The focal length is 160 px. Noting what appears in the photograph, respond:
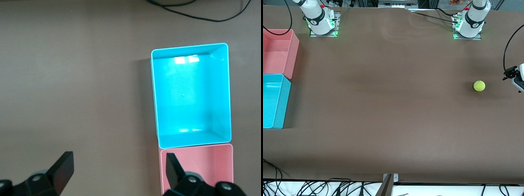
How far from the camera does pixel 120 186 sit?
63.8 cm

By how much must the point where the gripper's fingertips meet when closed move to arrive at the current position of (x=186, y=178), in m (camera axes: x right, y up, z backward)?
(0.048, 0.005, 0.058)

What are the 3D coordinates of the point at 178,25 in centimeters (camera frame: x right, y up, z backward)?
(17.4, 27.1, -58.0)

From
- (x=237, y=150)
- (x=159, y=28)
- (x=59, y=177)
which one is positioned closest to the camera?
(x=59, y=177)

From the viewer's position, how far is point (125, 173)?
633 millimetres

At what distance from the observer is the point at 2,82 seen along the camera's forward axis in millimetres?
601

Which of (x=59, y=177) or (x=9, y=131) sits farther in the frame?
(x=9, y=131)

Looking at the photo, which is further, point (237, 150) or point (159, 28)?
point (237, 150)

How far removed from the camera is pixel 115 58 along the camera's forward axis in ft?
1.943

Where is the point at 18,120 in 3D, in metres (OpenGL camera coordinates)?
(-0.444, -0.085, -0.614)

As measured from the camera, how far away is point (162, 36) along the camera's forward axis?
585 mm

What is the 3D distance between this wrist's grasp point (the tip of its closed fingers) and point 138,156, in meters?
0.495

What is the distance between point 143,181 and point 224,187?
1.997 ft

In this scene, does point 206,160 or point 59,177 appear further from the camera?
point 206,160

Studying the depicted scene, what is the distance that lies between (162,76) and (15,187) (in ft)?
1.806

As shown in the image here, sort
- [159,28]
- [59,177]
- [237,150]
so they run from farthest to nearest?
[237,150] > [159,28] > [59,177]

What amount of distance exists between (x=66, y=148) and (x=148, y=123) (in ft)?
1.123

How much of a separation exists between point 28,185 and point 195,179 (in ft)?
0.355

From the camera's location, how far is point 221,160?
1.911 feet

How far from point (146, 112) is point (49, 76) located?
0.396m

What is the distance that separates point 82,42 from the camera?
23.10 inches

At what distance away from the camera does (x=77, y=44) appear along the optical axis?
588 millimetres

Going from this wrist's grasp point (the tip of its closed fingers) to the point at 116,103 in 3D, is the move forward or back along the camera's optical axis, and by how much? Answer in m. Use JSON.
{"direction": "forward", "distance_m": 0.444}

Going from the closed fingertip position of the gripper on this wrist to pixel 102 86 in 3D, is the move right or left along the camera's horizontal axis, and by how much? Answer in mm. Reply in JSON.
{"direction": "left", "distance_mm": 99}

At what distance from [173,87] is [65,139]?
46.7 cm

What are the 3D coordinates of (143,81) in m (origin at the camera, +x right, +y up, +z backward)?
(0.043, 0.067, -0.600)

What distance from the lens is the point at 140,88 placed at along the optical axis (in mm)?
602
